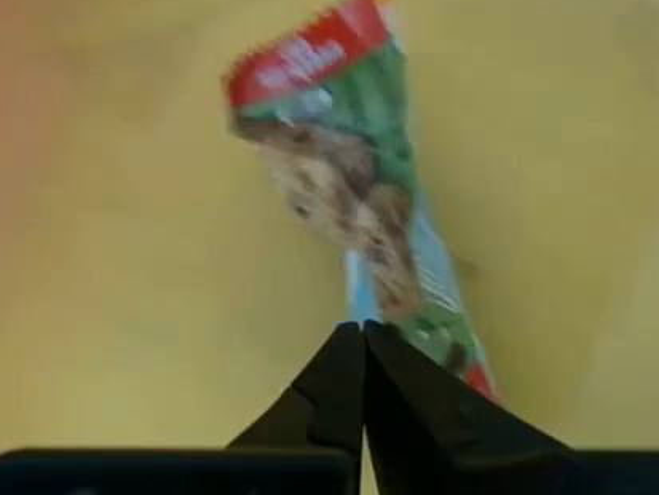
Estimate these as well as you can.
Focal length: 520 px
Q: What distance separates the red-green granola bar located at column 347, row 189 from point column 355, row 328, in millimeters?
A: 31
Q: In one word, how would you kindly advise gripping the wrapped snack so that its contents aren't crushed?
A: Gently
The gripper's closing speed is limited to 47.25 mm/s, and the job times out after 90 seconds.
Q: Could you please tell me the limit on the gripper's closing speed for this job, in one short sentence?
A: The gripper's closing speed is limited to 47.25 mm/s.
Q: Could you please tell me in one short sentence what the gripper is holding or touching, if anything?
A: The gripper's dark tips overlap the lower part of a wrapped snack in view, but it isn't clear whether they are touching it.
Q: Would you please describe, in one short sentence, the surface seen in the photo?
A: It is a plain, yellowish surface.
